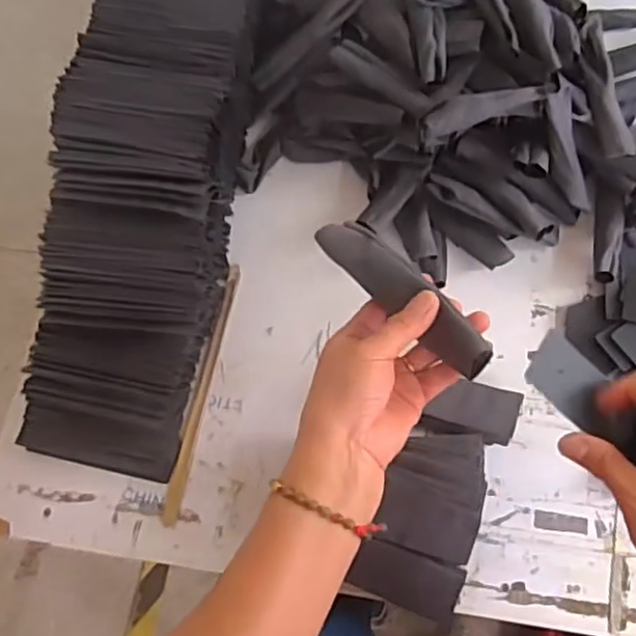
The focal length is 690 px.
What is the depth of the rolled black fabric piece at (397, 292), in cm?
46.5
